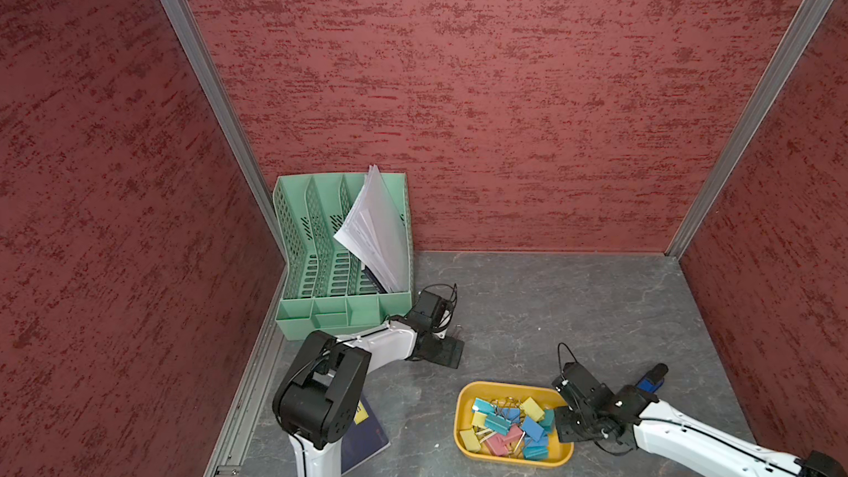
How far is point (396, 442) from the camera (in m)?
0.872
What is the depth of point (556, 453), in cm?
85.7
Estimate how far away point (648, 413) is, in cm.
57.3
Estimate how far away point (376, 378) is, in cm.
96.8
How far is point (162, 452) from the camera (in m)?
0.747
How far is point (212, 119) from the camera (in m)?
0.899
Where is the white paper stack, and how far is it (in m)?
(376, 231), 0.961 m
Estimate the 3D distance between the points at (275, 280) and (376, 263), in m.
0.420
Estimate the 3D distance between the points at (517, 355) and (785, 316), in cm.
58.0
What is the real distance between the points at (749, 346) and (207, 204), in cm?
127.4
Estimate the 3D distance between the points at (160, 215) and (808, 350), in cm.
126.3
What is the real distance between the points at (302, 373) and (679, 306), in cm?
100.3
